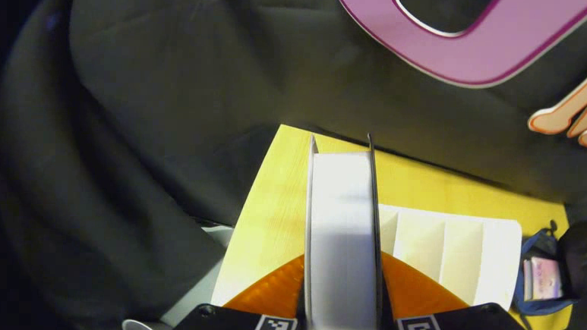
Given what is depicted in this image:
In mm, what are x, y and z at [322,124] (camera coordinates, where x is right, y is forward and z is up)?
(59, 500, 98)

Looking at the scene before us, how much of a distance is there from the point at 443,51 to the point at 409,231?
303mm

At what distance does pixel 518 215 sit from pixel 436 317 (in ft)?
2.492

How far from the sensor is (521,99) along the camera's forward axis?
0.227 m

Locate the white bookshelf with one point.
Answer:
[454,248]

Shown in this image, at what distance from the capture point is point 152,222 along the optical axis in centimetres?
54.4

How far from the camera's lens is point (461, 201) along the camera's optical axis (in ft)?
1.658

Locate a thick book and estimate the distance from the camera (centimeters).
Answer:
[342,256], 11.2 centimeters

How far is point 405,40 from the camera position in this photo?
0.232 metres

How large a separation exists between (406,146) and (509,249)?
0.324 metres

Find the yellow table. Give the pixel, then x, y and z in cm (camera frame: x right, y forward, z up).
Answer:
(275, 211), at (-3.8, 46.8, -10.2)

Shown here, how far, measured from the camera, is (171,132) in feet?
1.417

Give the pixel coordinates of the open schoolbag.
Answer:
(556,271)

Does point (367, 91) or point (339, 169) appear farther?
point (367, 91)

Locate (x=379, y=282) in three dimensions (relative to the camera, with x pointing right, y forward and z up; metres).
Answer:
(0.037, 0.097, -0.064)

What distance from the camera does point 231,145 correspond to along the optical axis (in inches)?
20.57

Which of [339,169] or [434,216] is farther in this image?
[434,216]

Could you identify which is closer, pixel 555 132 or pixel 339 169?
pixel 339 169

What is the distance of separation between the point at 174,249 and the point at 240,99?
508 mm

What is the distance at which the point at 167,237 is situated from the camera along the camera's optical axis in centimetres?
58.2

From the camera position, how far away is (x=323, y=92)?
395 mm
